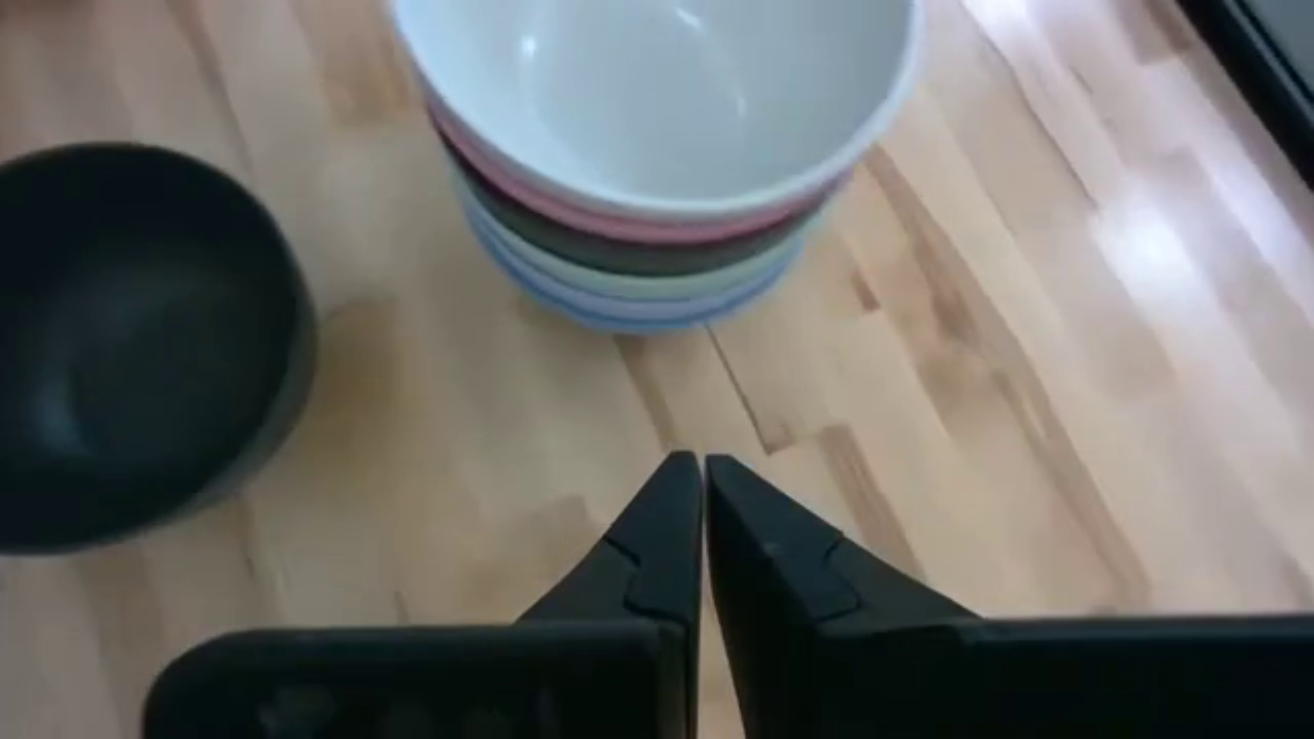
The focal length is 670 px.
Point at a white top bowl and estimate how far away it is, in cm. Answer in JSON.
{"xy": [668, 109], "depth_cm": 24.7}
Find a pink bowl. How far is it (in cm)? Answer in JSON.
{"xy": [653, 232], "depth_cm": 18.3}
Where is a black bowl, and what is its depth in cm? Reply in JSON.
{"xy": [157, 315], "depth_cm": 28.7}
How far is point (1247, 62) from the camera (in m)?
0.390
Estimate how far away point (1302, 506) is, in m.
0.331
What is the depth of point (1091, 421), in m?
0.334
